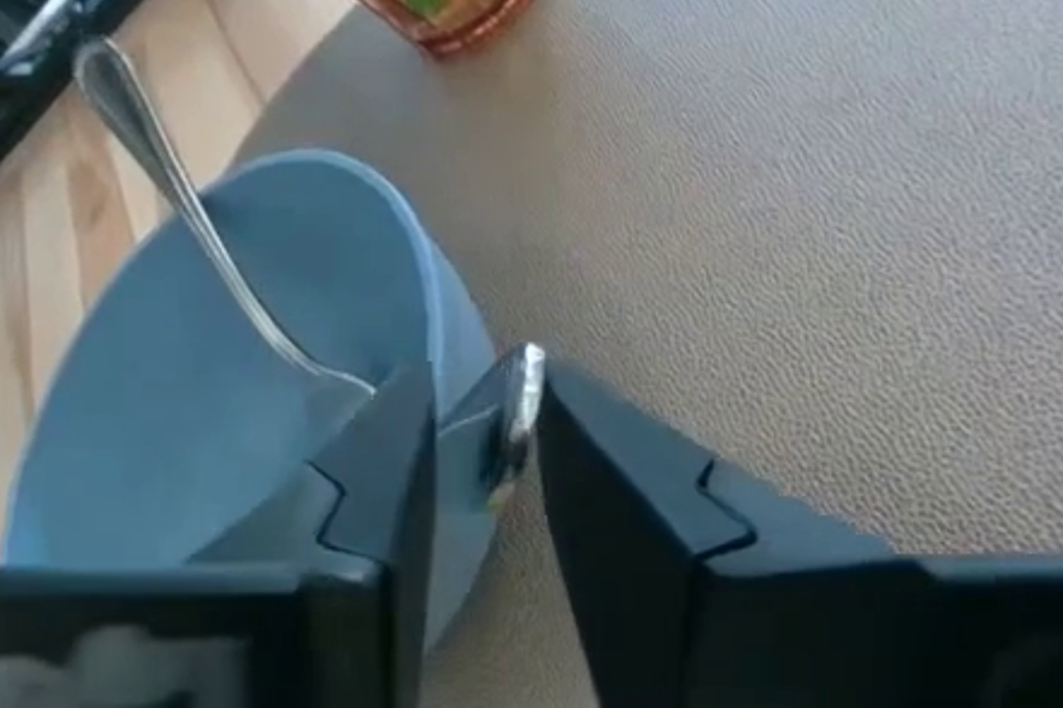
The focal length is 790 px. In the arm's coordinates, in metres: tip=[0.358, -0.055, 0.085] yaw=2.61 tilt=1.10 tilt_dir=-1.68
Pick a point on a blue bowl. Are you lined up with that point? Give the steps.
Blue bowl: pixel (177, 429)
Where the gripper would land if lowered vertically: (502, 406)
Error right in the picture ~ -0.150 m
Error up in the picture ~ 0.051 m, ignoring height (the point only appears below the landing spot because of the viewpoint)
Picture right, in the arm's axes = (cos(yaw), sin(yaw)) = (cos(2.61), sin(2.61)) = (-0.862, 0.507)
Picture up, in the arm's axes = (-sin(yaw), cos(yaw)) = (-0.507, -0.862)
Move = error right * picture right + error up * picture up = -0.150 * (-0.862, 0.507) + 0.051 * (-0.507, -0.862) = (0.103, -0.120) m
Goal = tip + move = (0.358, -0.055) + (0.103, -0.120) = (0.461, -0.175) m
Distance to move = sqrt(0.103**2 + (-0.120)**2) = 0.158 m
Lined up (within 0.02 m)? 0.158 >= 0.02, so no
